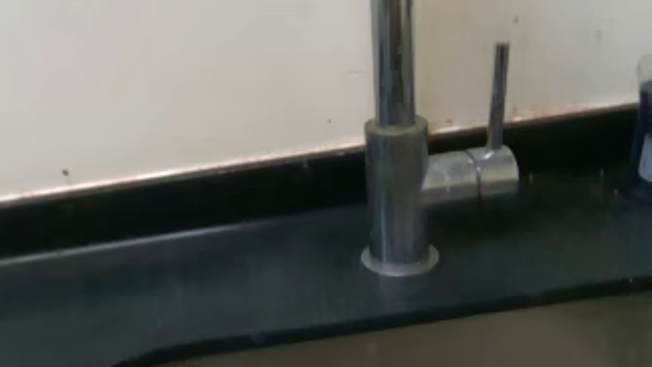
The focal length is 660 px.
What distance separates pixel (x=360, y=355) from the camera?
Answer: 15.5 in from the camera.
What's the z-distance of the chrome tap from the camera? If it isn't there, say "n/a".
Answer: It's 15.4 in away.
